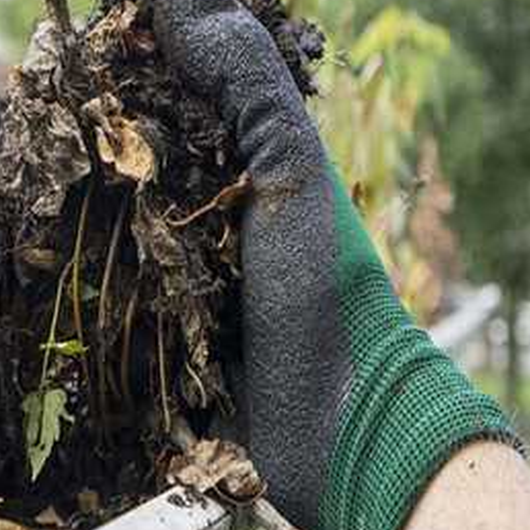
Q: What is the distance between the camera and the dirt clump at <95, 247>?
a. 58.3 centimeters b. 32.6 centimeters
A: a.
